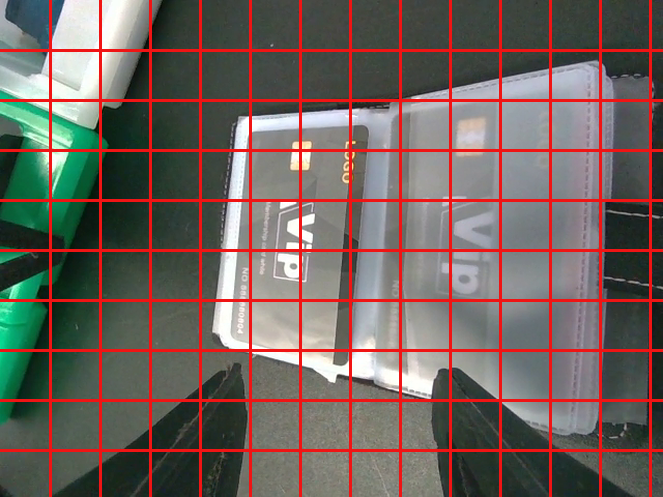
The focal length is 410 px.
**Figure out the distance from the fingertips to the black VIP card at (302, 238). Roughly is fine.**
around 3 inches

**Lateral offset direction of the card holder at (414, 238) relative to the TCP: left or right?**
right

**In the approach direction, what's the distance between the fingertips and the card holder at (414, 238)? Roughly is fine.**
around 2 inches

